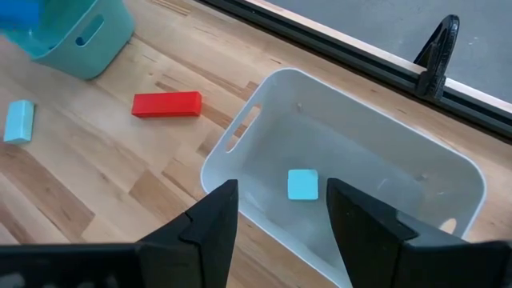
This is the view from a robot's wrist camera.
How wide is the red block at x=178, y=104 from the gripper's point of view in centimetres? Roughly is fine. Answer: 3
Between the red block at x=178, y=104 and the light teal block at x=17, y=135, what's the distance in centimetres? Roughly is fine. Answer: 24
